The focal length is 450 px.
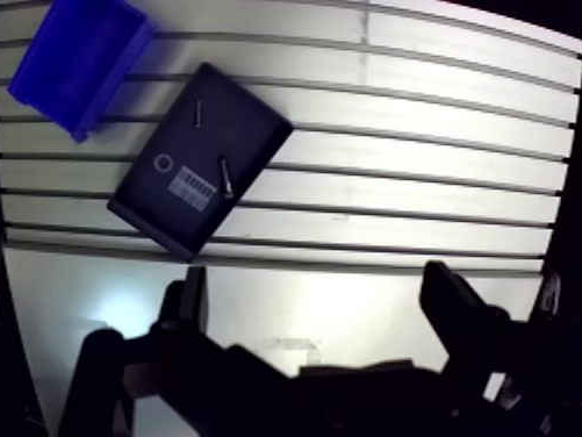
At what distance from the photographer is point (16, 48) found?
451mm

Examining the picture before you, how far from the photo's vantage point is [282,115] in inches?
19.22

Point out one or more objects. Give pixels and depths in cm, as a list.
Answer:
- shorter bolt [199, 114]: 49.4 cm
- blue bin [85, 54]: 46.2 cm
- bench [423, 174]: 54.9 cm
- longer bolt [225, 176]: 51.6 cm
- white label [194, 186]: 52.6 cm
- dark tray [242, 126]: 50.6 cm

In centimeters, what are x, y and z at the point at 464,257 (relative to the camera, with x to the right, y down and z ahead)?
(24.5, 5.4, 59.4)

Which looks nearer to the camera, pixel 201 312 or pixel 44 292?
pixel 201 312

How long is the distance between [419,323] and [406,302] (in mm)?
51

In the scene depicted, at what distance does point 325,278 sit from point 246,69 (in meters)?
0.281

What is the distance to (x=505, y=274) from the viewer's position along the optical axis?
1.970 ft

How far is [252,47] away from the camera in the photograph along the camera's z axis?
481 millimetres

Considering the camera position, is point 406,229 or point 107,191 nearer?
point 107,191

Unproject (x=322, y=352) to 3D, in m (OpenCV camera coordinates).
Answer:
(0.048, 0.192, 0.622)

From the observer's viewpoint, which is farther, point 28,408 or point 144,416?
point 28,408

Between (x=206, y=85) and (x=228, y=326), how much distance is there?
32.3 centimetres

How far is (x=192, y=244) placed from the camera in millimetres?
542

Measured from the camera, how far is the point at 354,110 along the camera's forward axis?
0.514 metres

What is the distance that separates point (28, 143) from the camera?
49.6cm

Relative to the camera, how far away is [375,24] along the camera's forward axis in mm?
479

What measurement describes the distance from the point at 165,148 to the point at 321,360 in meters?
0.368
